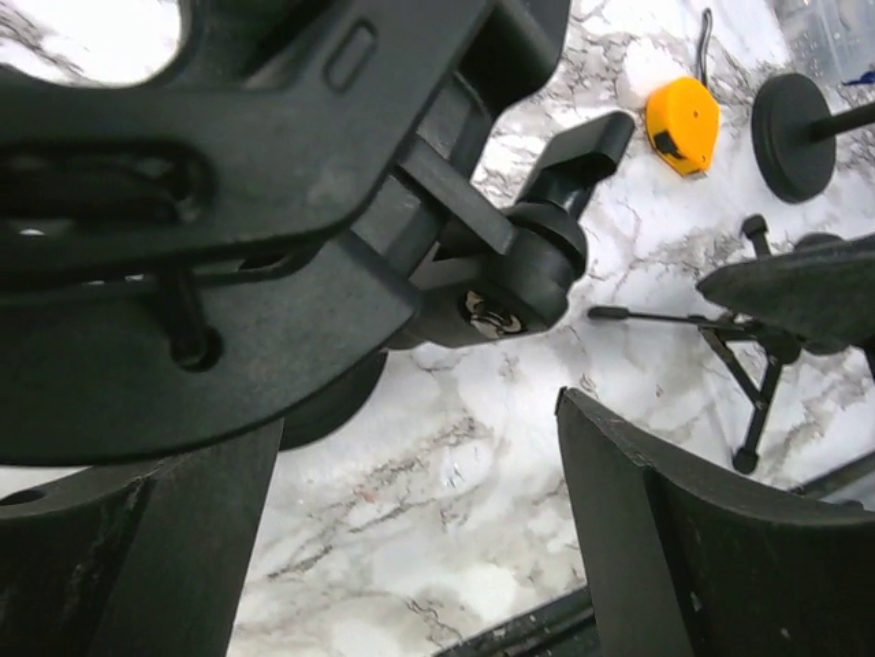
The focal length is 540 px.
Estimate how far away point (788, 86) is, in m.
0.45
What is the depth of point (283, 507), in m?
0.24
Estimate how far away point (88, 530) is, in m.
0.07
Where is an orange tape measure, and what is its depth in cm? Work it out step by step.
Location: (682, 121)
Edge pixels: (647, 97), (709, 91)
Size in the image = √((709 - 647)² + (97 - 91)²) = 62 px
Real size ≈ 4.5 cm
Distance = focal length · real size / size in the image = 540 · 4.5 / 62 = 39.2 cm
